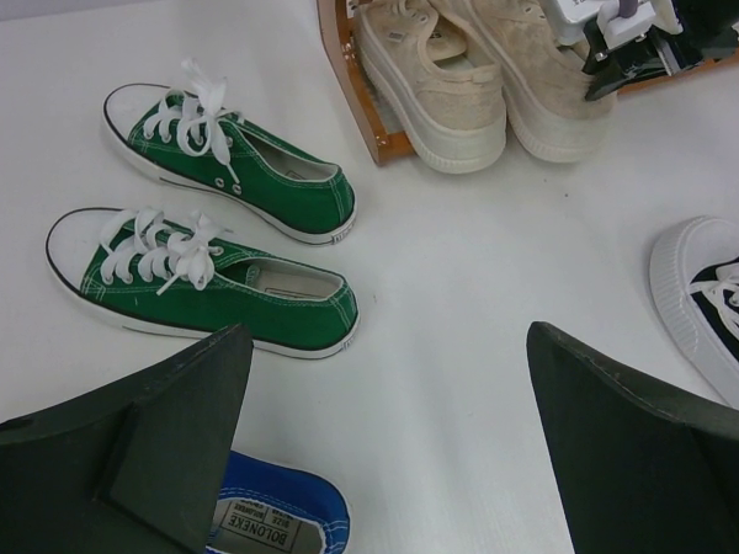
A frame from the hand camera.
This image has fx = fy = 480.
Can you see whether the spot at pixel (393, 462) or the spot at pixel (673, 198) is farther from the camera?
the spot at pixel (673, 198)
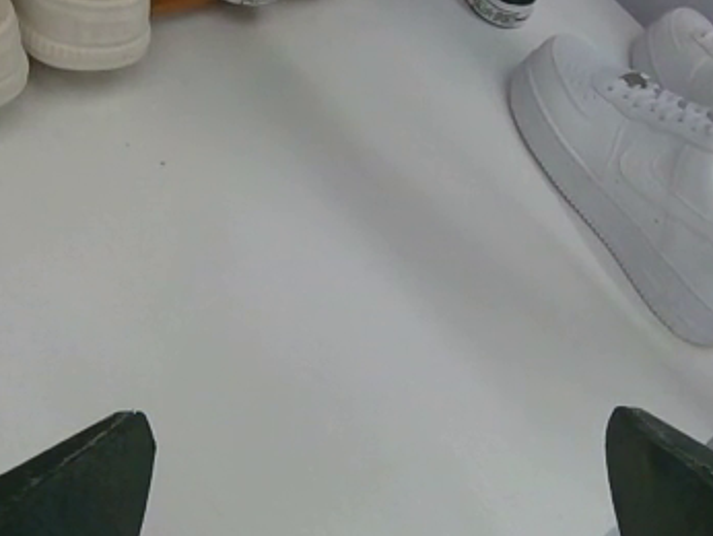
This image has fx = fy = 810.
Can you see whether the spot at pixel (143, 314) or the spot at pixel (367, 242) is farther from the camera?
the spot at pixel (367, 242)
